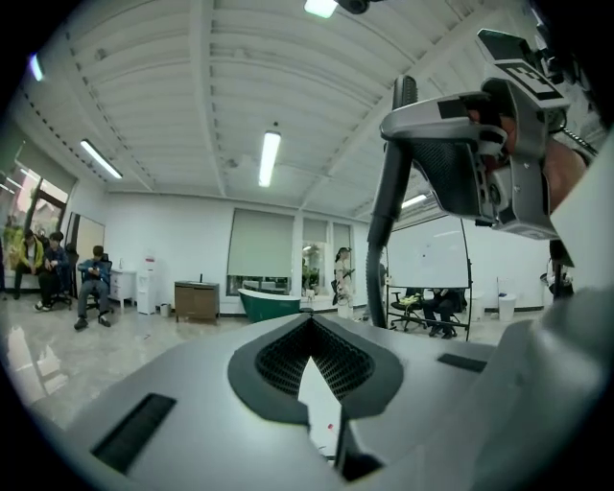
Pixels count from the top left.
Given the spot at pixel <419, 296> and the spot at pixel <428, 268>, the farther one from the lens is the spot at pixel <419, 296>.
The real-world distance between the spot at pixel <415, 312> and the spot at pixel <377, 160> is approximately 2.99 meters.
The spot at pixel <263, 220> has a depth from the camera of 3.44 meters.
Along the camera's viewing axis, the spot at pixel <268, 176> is 2.13 meters out.
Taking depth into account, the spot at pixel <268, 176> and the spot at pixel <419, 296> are 3.26 meters apart.
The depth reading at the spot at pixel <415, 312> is 2.39 meters.
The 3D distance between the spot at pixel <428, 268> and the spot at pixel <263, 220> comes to 3.38 meters.
